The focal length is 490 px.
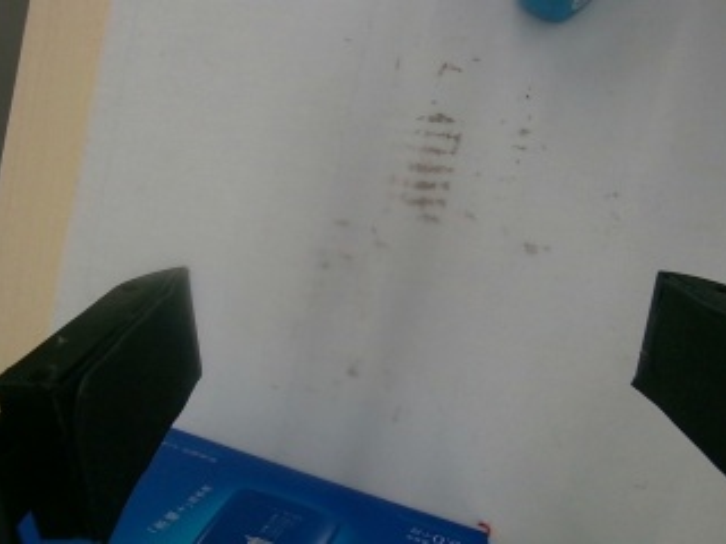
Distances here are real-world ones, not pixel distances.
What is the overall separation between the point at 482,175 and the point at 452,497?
0.705 feet

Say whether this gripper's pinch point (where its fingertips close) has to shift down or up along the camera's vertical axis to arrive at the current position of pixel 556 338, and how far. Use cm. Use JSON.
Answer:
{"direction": "down", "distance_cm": 3.5}

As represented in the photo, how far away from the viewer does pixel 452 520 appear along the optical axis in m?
0.328

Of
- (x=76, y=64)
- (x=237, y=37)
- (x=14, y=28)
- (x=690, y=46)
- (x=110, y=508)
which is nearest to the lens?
(x=110, y=508)

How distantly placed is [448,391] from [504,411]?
0.039 metres

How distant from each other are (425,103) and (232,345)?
8.52 inches

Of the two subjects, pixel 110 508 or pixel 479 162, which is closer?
pixel 110 508

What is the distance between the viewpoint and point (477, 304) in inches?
12.68

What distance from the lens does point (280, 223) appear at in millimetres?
348

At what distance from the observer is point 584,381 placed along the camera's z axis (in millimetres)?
310

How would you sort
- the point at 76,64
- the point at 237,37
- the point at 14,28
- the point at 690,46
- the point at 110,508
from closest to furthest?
the point at 110,508
the point at 690,46
the point at 237,37
the point at 76,64
the point at 14,28

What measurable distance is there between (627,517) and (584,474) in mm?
37

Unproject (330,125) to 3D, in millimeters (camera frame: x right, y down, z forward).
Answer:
(-23, -101, 340)

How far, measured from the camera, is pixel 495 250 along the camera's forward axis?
0.319 metres

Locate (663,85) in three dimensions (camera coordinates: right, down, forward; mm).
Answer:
(184, -115, 298)

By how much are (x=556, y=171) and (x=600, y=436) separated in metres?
0.170

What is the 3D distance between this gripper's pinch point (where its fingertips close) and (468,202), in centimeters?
22.3

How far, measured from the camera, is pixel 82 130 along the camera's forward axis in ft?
1.315

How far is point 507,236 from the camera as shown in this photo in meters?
0.318

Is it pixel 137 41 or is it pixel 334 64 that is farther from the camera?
pixel 137 41

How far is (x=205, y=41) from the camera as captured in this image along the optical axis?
1.171 feet

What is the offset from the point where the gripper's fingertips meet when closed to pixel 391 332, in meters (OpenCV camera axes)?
(0.008, 0.033, 0.220)

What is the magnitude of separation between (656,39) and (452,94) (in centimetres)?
12.6

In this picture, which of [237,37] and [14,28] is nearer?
[237,37]

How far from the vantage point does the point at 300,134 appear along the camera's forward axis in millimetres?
344

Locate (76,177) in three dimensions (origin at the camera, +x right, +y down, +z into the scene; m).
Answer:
(-0.223, -0.073, 0.383)

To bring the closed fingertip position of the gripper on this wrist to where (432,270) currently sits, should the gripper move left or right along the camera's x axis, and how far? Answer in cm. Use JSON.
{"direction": "right", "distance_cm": 3.5}
